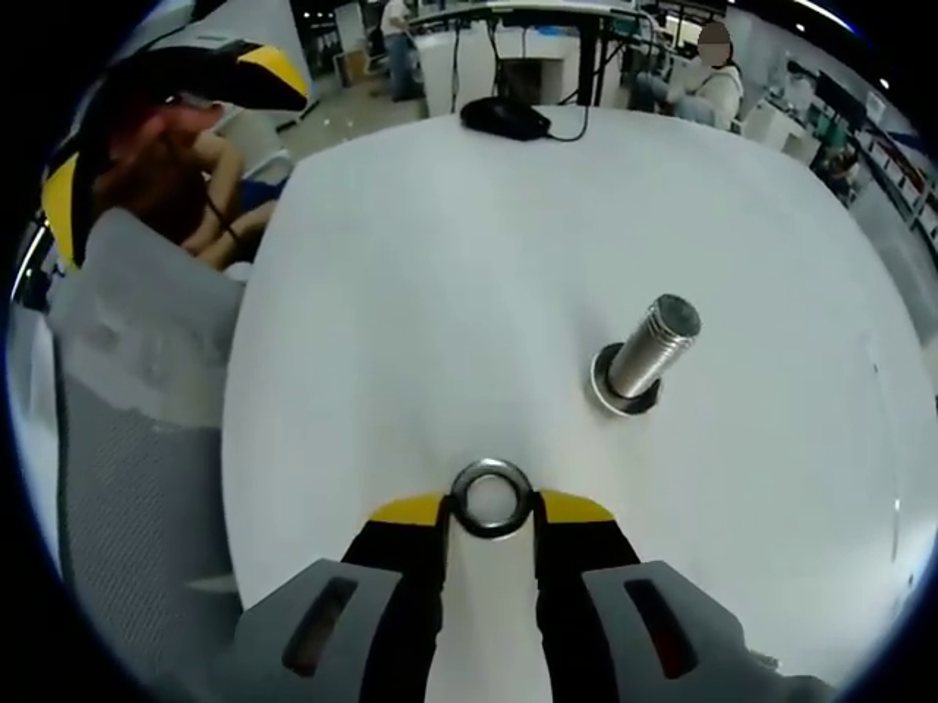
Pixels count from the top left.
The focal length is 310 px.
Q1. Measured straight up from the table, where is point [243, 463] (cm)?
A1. 0.0 cm.

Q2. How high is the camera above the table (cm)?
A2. 14.1 cm.

